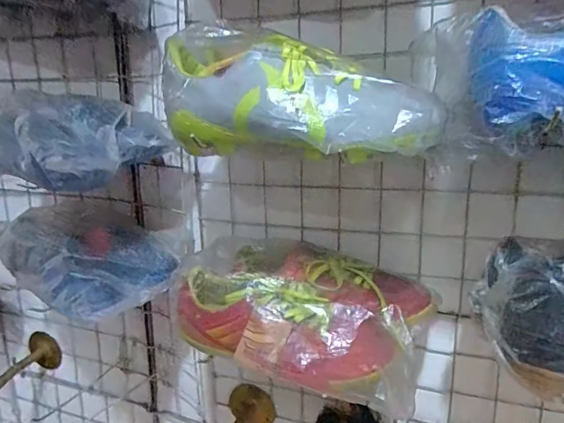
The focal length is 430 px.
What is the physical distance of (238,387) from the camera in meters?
0.663

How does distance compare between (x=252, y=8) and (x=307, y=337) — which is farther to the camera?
(x=252, y=8)

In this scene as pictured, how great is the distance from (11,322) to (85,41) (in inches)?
21.07

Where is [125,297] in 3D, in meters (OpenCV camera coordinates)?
(-0.182, 0.100, 0.498)

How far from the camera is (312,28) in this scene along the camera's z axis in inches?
19.74

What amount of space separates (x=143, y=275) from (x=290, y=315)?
0.692 ft

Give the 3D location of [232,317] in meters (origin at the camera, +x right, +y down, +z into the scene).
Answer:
(-0.048, 0.103, 0.416)

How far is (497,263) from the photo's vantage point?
1.267 ft

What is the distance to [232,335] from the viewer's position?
1.377 ft

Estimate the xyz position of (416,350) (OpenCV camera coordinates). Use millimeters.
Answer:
(172, 179, 550)

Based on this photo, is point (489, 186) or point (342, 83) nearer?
point (342, 83)

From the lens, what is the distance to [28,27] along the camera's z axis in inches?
23.94

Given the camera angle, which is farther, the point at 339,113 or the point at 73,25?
the point at 73,25

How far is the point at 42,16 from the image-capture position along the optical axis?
0.583 metres

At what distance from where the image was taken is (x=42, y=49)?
63.0 centimetres

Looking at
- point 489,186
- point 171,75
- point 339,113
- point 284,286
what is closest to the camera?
point 339,113

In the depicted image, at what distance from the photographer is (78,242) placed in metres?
0.515

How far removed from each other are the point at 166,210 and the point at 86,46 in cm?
25.6

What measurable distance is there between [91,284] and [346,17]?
41.0 centimetres

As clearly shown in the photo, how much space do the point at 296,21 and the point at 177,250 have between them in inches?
12.94

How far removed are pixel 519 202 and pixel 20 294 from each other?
2.634 ft

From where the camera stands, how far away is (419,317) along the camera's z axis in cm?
45.2

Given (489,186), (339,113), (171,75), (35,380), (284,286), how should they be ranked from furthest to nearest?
(35,380) > (489,186) > (284,286) > (171,75) > (339,113)
